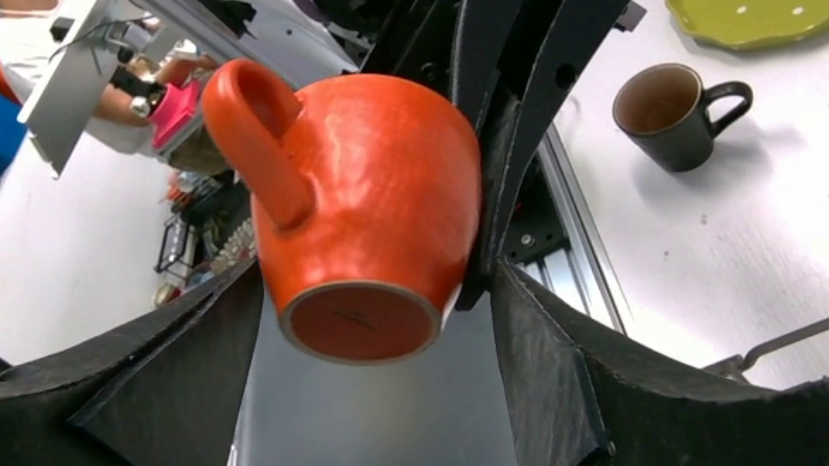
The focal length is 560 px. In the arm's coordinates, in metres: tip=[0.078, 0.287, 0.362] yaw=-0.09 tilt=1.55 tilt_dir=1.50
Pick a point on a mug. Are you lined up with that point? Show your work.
Mug: at (359, 164)
Spot straight below the gripper: (374, 272)
Gap right in the image ≈ 0.020 m (measured parallel to the ground, though from here the point appears left of the landing spot)
Gap up in the image ≈ 0.008 m
Image right, in the arm's axes = (cos(yaw), sin(yaw)) = (cos(-0.09), sin(-0.09)) = (0.996, -0.090)
Image up, in the arm's axes = (-sin(yaw), cos(yaw)) = (0.090, 0.996)
Move = gap right × image right + gap up × image up = 0.020 × (0.996, -0.090) + 0.008 × (0.090, 0.996) = (0.021, 0.006) m
New position = tip + move = (0.078, 0.287) + (0.021, 0.006) = (0.099, 0.293) m
Distance to move = √(0.021² + 0.006²) = 0.022 m
Lined up (within 0.02 m)? 0.022 ≥ 0.02, so no
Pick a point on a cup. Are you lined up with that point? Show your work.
Cup: at (660, 108)
Spot straight below the gripper: (374, 272)
Gap right in the image ≈ 0.049 m
Gap up in the image ≈ 0.282 m
Image right, in the arm's axes = (cos(yaw), sin(yaw)) = (cos(-0.09), sin(-0.09)) = (0.996, -0.090)
Image up, in the arm's axes = (-sin(yaw), cos(yaw)) = (0.090, 0.996)
Move = gap right × image right + gap up × image up = 0.049 × (0.996, -0.090) + 0.282 × (0.090, 0.996) = (0.074, 0.276) m
New position = tip + move = (0.078, 0.287) + (0.074, 0.276) = (0.152, 0.563) m
Distance to move = √(0.074² + 0.276²) = 0.286 m
Lined up (within 0.02 m)? 0.286 ≥ 0.02, so no
